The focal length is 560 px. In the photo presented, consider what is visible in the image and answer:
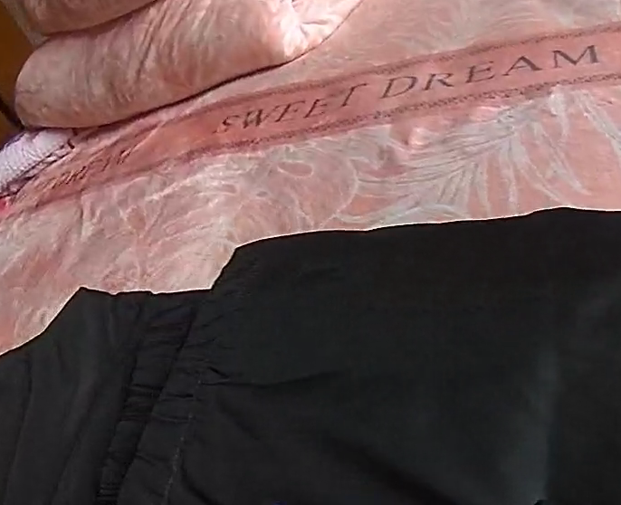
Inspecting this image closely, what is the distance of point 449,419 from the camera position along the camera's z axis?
0.653 ft

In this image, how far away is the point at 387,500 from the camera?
0.188 metres

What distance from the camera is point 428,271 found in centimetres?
26.3

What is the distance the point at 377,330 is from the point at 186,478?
0.113 m

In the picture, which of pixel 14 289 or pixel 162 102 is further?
pixel 162 102

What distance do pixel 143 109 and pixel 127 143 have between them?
0.077m

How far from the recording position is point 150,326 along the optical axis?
359 mm

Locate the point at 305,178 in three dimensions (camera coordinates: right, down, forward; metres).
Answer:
(-0.005, -0.062, 0.463)

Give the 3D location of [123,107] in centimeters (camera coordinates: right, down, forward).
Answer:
(-30.5, -24.4, 84.7)

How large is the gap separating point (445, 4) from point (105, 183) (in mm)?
498

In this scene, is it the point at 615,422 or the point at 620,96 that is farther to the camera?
the point at 620,96

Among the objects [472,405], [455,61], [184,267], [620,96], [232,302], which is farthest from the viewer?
[455,61]

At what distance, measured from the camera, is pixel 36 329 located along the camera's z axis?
1.714 feet

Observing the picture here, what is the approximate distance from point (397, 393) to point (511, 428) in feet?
0.166

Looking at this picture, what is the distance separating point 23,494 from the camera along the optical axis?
0.318 m

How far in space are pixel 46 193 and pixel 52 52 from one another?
0.275 metres

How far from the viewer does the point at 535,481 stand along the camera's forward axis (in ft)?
0.546

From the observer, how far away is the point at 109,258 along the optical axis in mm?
542

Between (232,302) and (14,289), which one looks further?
(14,289)

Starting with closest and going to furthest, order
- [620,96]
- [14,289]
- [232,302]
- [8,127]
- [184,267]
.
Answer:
[232,302] < [620,96] < [184,267] < [14,289] < [8,127]

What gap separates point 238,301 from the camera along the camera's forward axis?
0.311m

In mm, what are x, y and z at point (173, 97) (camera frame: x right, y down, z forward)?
(-210, -239, 803)

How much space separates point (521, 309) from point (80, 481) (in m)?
0.265
